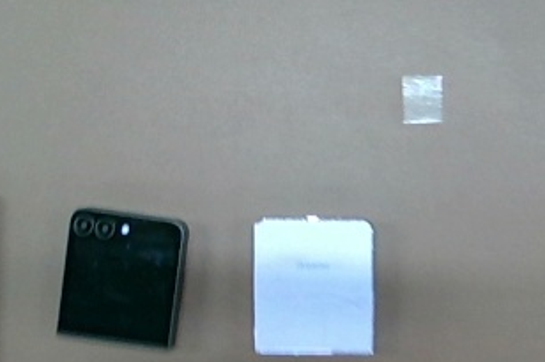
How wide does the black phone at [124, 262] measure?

7.4 centimeters

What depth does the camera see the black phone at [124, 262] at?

42.6 centimeters

